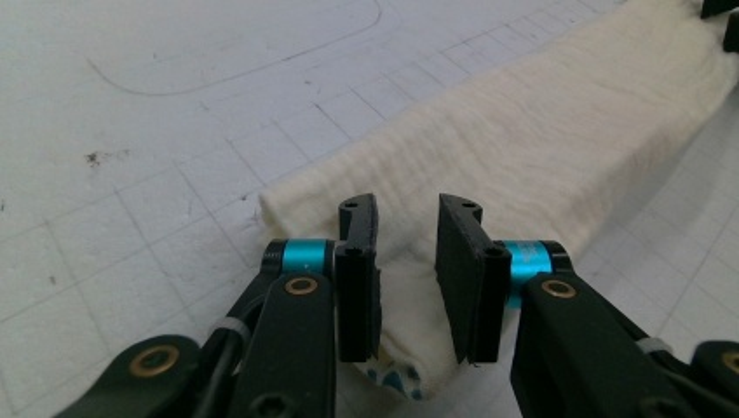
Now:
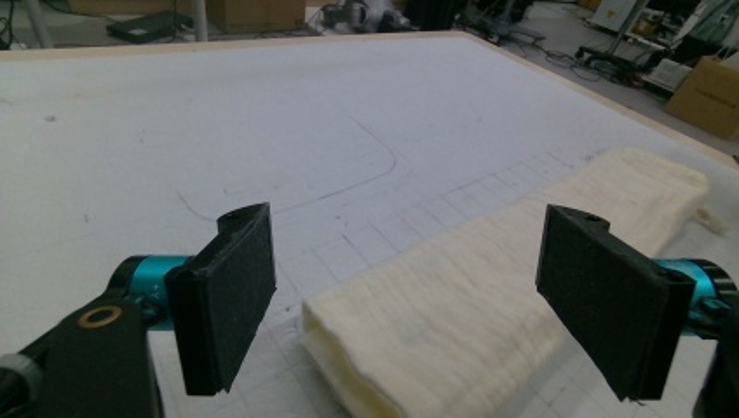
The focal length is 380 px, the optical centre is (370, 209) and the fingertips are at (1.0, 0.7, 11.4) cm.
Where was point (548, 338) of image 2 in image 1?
[583, 223]
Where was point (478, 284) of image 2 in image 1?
[490, 167]
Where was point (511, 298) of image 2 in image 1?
[532, 182]
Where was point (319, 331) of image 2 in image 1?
[280, 227]
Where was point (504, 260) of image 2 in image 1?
[527, 126]
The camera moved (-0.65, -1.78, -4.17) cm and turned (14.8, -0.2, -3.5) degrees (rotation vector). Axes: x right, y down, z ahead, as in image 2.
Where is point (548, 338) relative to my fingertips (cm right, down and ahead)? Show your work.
Same point in image 1: (583, 223)
Lens distortion: small
Without the rotation = (583, 223) rotated by (-14.8, 0.2, 3.5) degrees = (591, 339)
Parallax in x = 591 - 548 = 43 px
Pixels from centre = 591 - 370 = 221 px
Depth = (focal length * move right - pixels from centre * move ahead) / parallax = (380 * (-0.65) - 221 * (-4.17)) / 43 = (-247 - (-921.57)) / 43 = 674.57 / 43 = 15.7 cm
Right of the camera = (x - centre x) * depth / focal length = (548 - 370) * 15.7 / 380 = 7.4 cm
Down from the camera = (y - centre y) * depth / focal length = (338 - 209) * 15.7 / 380 = 5.3 cm
Offset = (right, down, depth) - fingertips = (7.4, 5.3, 15.7) - (1.0, 0.7, 11.4) = (6.4, 4.6, 4.3) cm
Would the fingertips close on that exact spot? no
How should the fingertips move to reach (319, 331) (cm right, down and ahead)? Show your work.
Same point in image 1: (280, 227)
Lens distortion: small
Without the rotation = (280, 227) rotated by (-14.8, 0.2, 3.5) degrees = (273, 323)
Parallax in x = 273 - 319 = -46 px
Pixels from centre = 273 - 370 = -97 px
Depth = (focal length * move right - pixels from centre * move ahead) / parallax = (380 * (-0.65) - (-97) * (-4.17)) / (-46) = (-247 - 404.49) / (-46) = -651.49 / (-46) = 14.2 cm
Right of the camera = (x - centre x) * depth / focal length = (319 - 370) * 14.2 / 380 = -1.9 cm
Down from the camera = (y - centre y) * depth / focal length = (331 - 209) * 14.2 / 380 = 4.6 cm
Offset = (right, down, depth) - fingertips = (-1.9, 4.6, 14.2) - (1.0, 0.7, 11.4) = (-2.9, 3.9, 2.8) cm
Would the fingertips close on that exact spot? no
